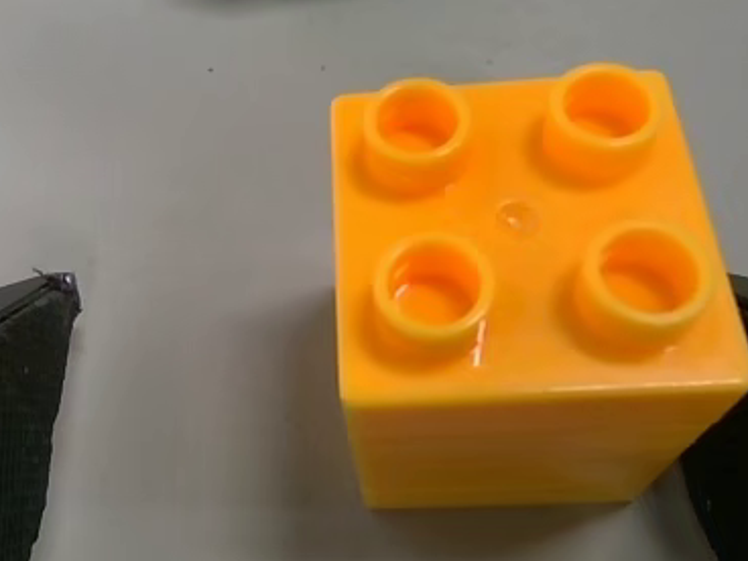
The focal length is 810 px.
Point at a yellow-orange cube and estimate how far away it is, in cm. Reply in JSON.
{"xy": [529, 283], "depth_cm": 7.1}
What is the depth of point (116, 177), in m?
0.12
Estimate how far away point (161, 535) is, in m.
0.09
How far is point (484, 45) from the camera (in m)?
0.13
